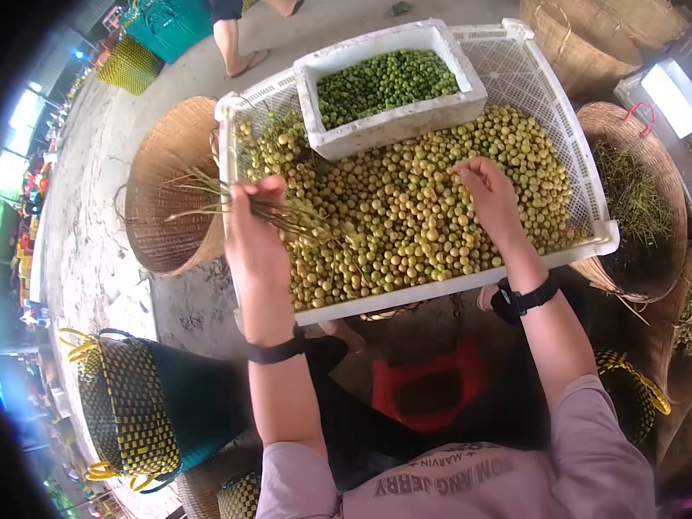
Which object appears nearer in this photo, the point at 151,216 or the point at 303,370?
the point at 303,370

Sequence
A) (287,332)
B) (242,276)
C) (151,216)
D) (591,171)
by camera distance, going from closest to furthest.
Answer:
(242,276), (287,332), (591,171), (151,216)

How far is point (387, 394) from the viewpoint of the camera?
699mm

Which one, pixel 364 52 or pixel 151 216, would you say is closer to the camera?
pixel 364 52

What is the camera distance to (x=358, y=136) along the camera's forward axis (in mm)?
423

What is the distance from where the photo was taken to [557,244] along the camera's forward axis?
0.40 metres

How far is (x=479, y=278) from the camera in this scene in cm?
40.9

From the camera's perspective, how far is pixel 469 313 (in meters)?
0.85

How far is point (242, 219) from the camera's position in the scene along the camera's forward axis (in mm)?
255

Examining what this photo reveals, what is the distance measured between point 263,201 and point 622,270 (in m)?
0.88

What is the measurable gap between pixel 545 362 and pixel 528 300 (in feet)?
0.32

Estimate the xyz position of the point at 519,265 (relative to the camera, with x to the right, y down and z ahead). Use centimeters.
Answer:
(21.1, 0.6, 27.6)

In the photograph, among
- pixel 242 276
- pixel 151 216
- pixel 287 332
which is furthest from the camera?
pixel 151 216

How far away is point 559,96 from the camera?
0.35m

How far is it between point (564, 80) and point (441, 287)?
1132 millimetres

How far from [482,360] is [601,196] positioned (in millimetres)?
713

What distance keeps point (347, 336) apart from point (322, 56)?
0.81 meters

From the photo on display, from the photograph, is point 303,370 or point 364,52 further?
point 364,52

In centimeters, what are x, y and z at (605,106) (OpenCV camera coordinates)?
(74.2, -48.8, 39.6)

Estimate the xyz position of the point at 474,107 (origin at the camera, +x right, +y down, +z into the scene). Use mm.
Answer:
(214, -275, 374)

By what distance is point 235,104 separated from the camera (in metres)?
0.58

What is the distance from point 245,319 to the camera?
270 mm

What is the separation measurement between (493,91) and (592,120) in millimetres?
459
